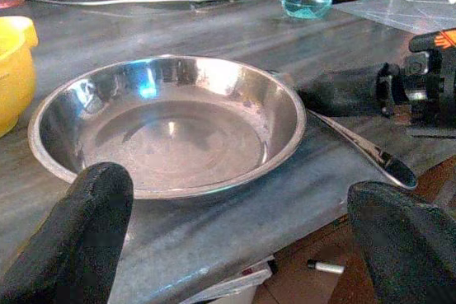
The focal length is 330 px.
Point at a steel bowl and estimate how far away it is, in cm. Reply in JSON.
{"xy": [197, 126], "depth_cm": 23.8}
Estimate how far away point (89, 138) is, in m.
0.21
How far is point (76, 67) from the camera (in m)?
0.31
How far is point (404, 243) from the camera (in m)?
0.07
